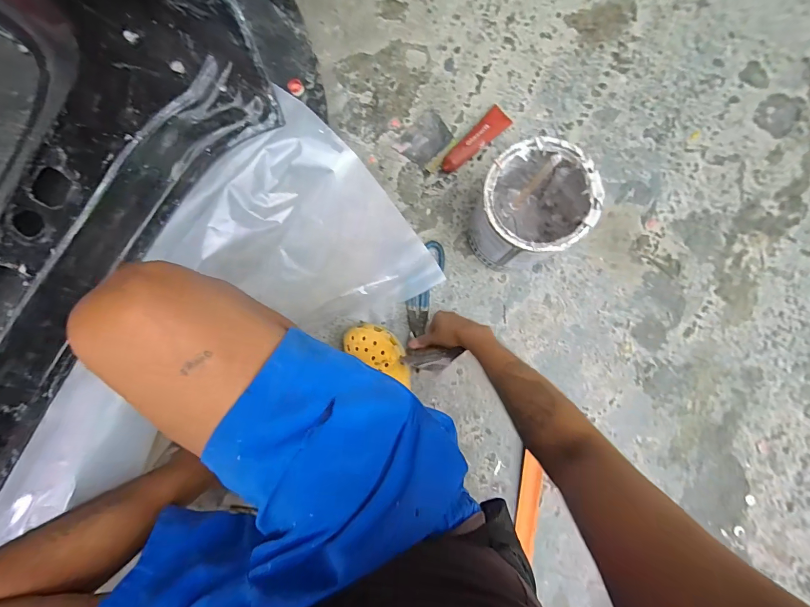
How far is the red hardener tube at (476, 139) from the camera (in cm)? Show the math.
Endpoints: (444, 172), (504, 113)
Real size ≈ 16.5 cm
Size in the image = √((504 - 444)² + (172 - 113)²) = 84 px
Focal length ≈ 360 px
Depth = focal length × real size / size in the image = 360 × 16.5 / 84 = 70.7 cm
